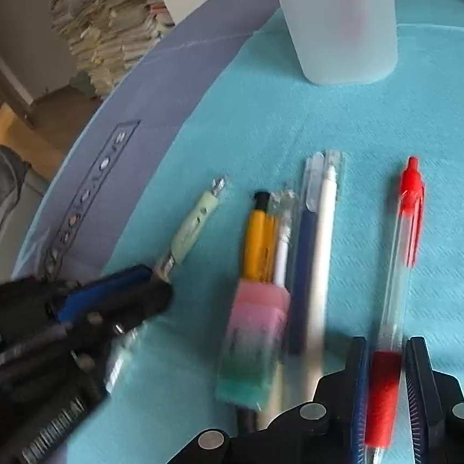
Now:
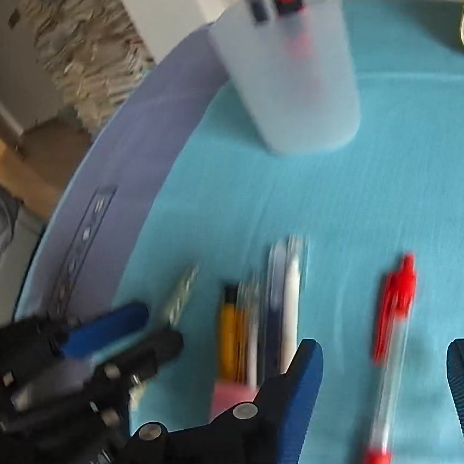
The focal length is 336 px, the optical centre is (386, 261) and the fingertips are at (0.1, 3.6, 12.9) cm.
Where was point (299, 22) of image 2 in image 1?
out of view
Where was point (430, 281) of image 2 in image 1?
out of view
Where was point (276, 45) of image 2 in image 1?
out of view
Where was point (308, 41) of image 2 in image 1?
out of view
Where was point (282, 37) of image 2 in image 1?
out of view
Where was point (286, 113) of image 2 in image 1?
[330, 44]
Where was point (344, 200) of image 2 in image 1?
[382, 124]
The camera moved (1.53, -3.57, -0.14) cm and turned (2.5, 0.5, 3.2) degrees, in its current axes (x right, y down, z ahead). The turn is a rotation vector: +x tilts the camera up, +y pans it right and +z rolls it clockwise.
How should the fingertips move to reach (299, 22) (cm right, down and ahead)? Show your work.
Same point in image 1: out of view, so can't triangulate
Estimated depth ≈ 11.9 cm
Right of the camera ≈ -3.9 cm
Down from the camera ≈ -10.7 cm
From the fingertips = (right, down, depth) - fingertips = (-3.9, -10.7, 11.9) - (0.1, 3.6, 12.9) = (-4.0, -14.3, -1.0) cm
If I closed now, would that point be between the fingertips? no
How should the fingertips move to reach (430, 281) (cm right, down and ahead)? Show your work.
Same point in image 1: out of view, so can't triangulate
Estimated depth ≈ 15.9 cm
Right of the camera = (x - centre x) × depth / focal length = (430 - 386) × 15.9 / 336 = 2.1 cm
Down from the camera = (y - centre y) × depth / focal length = (281 - 261) × 15.9 / 336 = 0.9 cm
From the fingertips = (right, down, depth) - fingertips = (2.1, 0.9, 15.9) - (0.1, 3.6, 12.9) = (2.0, -2.7, 3.0) cm
If I closed now, would that point be between the fingertips? no
